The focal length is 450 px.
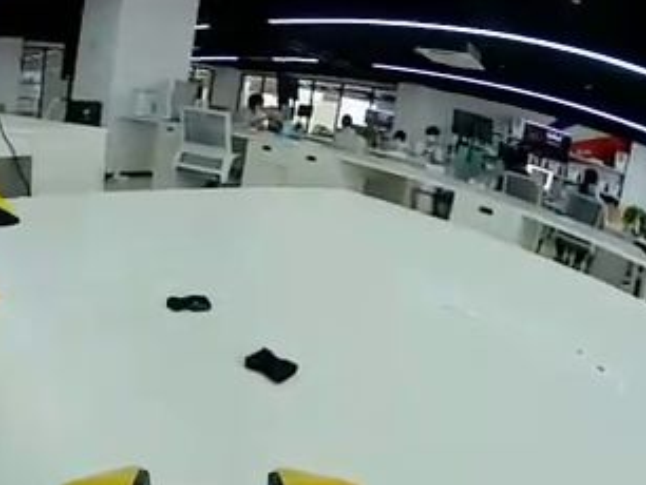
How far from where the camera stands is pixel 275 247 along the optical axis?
0.54 m

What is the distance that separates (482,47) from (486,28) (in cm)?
45.2

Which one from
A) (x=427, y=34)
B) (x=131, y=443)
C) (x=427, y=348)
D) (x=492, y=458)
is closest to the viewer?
(x=131, y=443)

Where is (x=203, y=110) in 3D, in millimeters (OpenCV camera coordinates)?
(-934, -1098, 3433)

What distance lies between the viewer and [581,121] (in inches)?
178.60

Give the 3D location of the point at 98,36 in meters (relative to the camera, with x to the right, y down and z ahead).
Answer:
(-2.423, -2.462, 4.238)

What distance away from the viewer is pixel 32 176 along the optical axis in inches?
68.37

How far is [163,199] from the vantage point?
2.203ft

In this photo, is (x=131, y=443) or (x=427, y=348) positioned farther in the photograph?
(x=427, y=348)

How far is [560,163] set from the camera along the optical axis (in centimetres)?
437.7

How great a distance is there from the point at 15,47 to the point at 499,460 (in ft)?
20.77

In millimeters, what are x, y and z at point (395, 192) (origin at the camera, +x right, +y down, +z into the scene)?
(575, -386, 3421)

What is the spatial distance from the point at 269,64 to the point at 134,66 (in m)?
1.97

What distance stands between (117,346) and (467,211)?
2.41m

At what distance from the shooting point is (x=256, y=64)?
571.0 cm

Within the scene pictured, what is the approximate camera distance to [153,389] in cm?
22.4

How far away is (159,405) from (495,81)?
5604mm

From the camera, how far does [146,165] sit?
14.944ft

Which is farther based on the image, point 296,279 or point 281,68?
point 281,68

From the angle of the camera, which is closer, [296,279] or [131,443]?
[131,443]

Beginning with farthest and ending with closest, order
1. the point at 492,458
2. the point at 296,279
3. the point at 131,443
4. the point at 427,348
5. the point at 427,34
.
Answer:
the point at 427,34 → the point at 296,279 → the point at 427,348 → the point at 492,458 → the point at 131,443

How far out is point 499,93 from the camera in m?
4.94

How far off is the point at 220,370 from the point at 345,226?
19.82 inches
